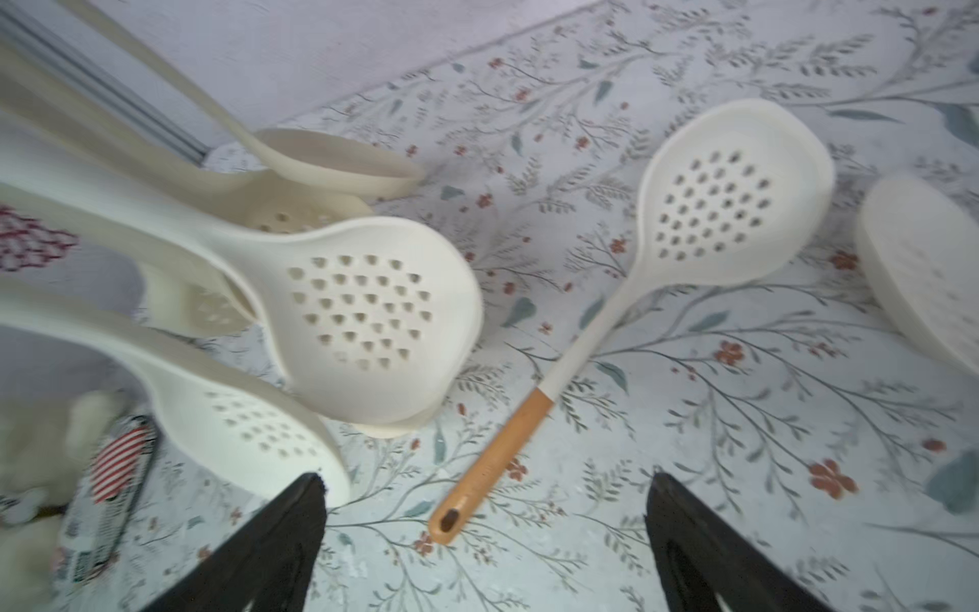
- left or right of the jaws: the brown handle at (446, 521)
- Left.
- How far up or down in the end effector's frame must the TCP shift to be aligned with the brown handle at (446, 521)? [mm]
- Down 157 millimeters.
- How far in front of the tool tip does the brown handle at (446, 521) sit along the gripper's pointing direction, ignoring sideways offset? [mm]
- 92 millimeters.
